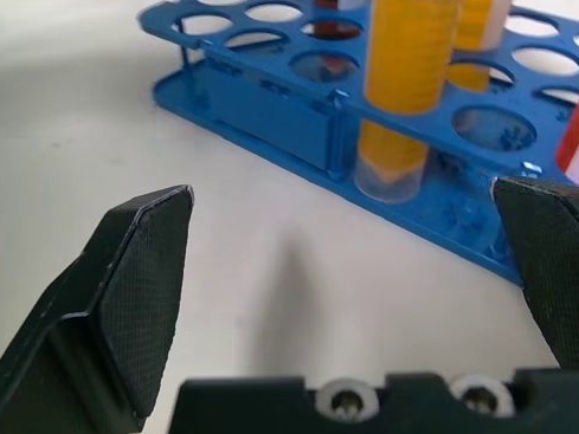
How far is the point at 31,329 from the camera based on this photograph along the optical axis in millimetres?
61

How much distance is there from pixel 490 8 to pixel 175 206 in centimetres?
16.5

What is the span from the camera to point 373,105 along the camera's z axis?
162 mm

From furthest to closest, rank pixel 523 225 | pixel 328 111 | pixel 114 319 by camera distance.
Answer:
pixel 328 111 > pixel 523 225 > pixel 114 319

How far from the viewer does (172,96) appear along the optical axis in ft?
0.77

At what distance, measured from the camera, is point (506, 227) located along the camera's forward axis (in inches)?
3.89

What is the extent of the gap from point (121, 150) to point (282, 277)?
0.338 feet

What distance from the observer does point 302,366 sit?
13.6cm

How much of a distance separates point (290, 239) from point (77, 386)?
111 mm

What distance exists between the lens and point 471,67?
0.626 ft

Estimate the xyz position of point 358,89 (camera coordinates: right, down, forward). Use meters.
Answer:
(0.025, -0.047, 0.168)

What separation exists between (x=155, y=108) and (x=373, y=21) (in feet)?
0.43

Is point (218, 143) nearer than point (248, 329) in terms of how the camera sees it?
No

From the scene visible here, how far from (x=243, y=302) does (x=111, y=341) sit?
3.49 inches

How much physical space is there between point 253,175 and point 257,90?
0.04 meters

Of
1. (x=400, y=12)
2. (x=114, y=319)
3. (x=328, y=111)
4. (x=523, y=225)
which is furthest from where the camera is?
(x=328, y=111)

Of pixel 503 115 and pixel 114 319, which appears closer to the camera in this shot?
pixel 114 319

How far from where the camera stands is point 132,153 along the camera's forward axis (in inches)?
8.24

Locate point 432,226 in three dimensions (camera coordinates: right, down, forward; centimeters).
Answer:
(5.2, 0.3, 16.8)

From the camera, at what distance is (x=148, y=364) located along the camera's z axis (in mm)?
75

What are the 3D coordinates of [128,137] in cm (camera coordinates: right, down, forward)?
(-7.5, -3.7, 21.8)

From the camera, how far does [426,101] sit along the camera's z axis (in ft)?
0.52

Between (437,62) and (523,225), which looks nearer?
(523,225)
